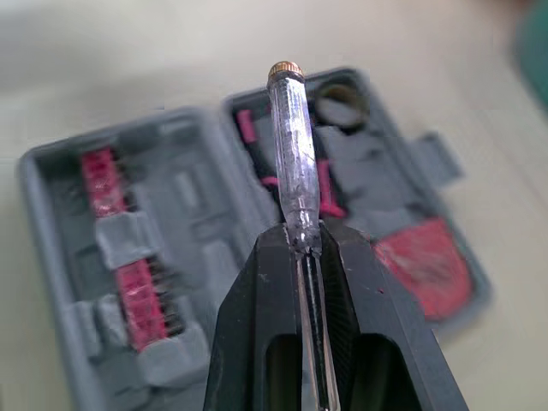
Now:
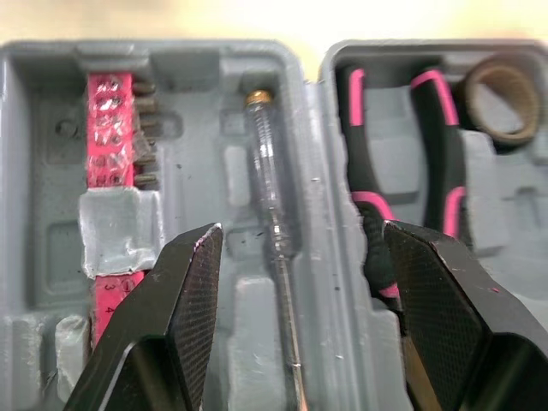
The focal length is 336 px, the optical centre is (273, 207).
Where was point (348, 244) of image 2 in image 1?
[264, 210]
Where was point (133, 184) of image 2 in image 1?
[125, 210]
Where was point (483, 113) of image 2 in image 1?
[330, 114]
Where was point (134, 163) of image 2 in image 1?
[122, 198]
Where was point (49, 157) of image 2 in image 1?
[67, 211]
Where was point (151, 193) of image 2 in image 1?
[137, 213]
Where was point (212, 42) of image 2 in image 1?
[151, 118]
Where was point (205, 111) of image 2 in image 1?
[158, 159]
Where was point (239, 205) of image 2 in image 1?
[193, 207]
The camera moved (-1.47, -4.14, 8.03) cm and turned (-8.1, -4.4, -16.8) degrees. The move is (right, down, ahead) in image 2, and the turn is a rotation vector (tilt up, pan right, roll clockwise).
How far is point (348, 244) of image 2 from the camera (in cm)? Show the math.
Match in image 1: (264, 210)
Lens distortion: small
With the camera's turn undone = (264, 210) rotated by (8.1, 4.4, 16.8) degrees = (296, 164)
Disparity in y = 164 − 244 = -80 px
Pixels from centre = 164 − 207 = -43 px
Depth = (focal length × move down − pixels from centre × move ahead) ÷ disparity = (336 × (-4.14) − (-43) × 8.03) ÷ (-80) = (-1391.04 − (-345.29)) ÷ (-80) = -1045.75 ÷ (-80) = 13.1 cm
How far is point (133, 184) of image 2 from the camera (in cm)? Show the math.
Match in image 1: (125, 210)
Lens distortion: small
With the camera's turn undone = (125, 210) rotated by (8.1, 4.4, 16.8) degrees = (164, 125)
Disparity in y = 125 − 184 = -59 px
Pixels from centre = 125 − 207 = -82 px
Depth = (focal length × move down − pixels from centre × move ahead) ÷ disparity = (336 × (-4.14) − (-82) × 8.03) ÷ (-59) = (-1391.04 − (-658.46)) ÷ (-59) = -732.58 ÷ (-59) = 12.4 cm
